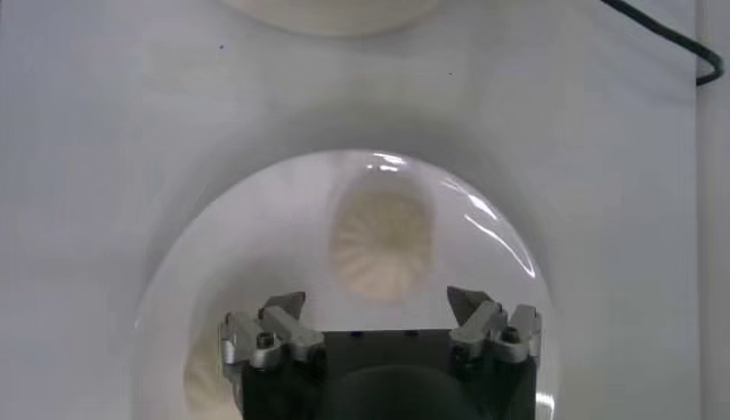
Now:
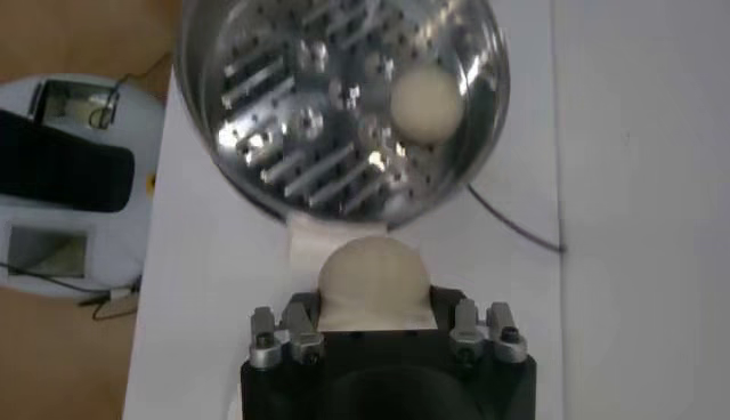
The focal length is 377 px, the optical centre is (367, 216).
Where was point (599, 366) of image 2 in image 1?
out of view
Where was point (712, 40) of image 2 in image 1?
out of view
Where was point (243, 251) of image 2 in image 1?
[170, 57]
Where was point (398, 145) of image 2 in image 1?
out of view
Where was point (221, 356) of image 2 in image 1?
[136, 227]
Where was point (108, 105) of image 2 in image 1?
out of view
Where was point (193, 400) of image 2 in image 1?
[90, 295]
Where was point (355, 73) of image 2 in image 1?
out of view
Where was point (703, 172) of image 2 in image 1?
out of view
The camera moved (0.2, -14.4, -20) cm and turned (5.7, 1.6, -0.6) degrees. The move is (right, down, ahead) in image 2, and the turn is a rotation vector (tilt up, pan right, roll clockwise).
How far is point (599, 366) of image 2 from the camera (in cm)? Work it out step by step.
Match in image 1: out of view, so can't triangulate
Depth: about 51.0 cm
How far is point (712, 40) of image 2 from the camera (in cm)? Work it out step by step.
Match in image 1: out of view, so can't triangulate
Depth: about 39.6 cm
